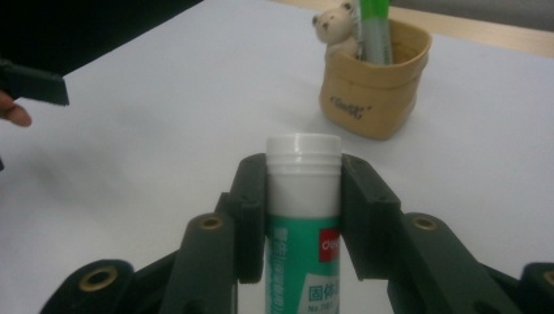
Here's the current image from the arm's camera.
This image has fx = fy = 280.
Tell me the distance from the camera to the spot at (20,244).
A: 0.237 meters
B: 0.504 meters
A
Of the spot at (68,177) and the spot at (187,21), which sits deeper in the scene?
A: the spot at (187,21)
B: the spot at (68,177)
A
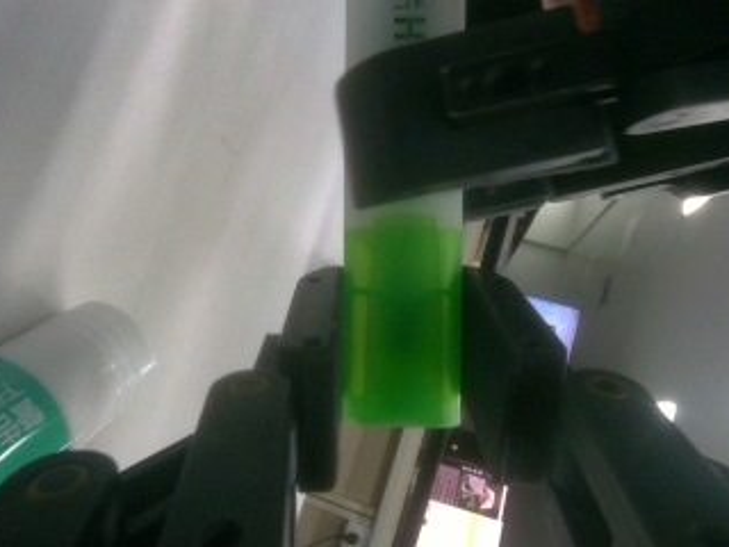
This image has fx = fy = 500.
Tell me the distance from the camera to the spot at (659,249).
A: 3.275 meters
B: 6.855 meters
A
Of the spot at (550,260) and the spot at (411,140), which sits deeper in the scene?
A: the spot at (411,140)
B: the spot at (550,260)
B
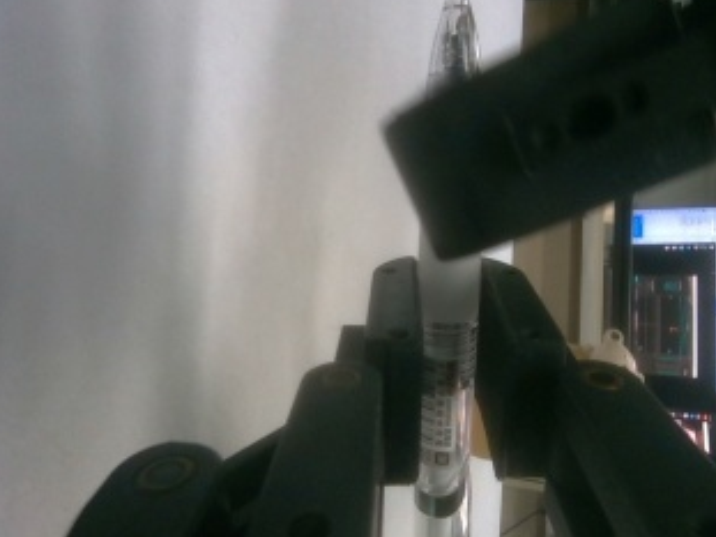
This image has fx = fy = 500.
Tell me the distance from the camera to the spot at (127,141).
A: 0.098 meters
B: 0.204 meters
A
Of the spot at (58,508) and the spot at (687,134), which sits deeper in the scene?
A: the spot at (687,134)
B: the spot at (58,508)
B
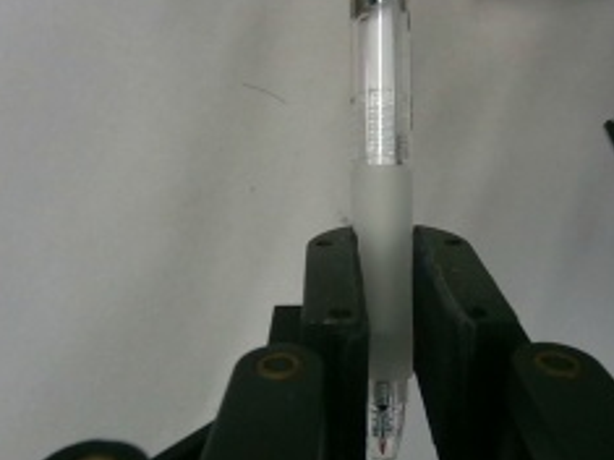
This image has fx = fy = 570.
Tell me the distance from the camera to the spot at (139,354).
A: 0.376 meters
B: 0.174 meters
B
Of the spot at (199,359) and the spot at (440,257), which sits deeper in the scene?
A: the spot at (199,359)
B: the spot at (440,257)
A
